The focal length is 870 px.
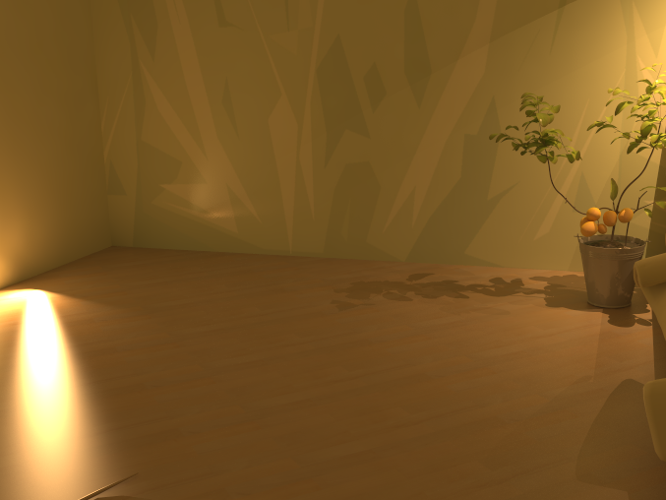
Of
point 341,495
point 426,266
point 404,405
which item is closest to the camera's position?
point 341,495

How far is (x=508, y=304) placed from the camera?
3481 mm

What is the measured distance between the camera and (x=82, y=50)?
4.41 meters

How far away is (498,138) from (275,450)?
1.69 meters

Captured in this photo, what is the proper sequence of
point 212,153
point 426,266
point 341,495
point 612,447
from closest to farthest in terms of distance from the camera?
1. point 341,495
2. point 612,447
3. point 426,266
4. point 212,153

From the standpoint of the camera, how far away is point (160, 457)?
229 centimetres

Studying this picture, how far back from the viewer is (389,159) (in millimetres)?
4121

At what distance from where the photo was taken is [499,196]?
13.1 feet

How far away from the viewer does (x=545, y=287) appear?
370cm

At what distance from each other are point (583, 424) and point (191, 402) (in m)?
1.14

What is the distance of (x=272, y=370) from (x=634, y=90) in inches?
79.6

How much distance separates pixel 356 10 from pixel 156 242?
1609mm

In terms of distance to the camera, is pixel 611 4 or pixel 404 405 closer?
pixel 404 405

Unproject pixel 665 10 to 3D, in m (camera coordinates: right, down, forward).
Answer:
(1.40, -1.01, 3.58)

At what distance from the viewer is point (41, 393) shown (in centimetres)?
275

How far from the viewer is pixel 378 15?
3.99 m

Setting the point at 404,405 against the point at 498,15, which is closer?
the point at 404,405

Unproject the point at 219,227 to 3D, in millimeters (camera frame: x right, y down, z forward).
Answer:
(-574, -113, 4501)

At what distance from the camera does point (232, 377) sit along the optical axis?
9.23 ft

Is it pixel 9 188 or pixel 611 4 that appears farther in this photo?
pixel 9 188

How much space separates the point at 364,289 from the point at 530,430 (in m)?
1.50

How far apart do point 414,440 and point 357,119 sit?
2132 mm

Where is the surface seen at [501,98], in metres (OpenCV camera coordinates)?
(0.76, -0.68, 3.88)
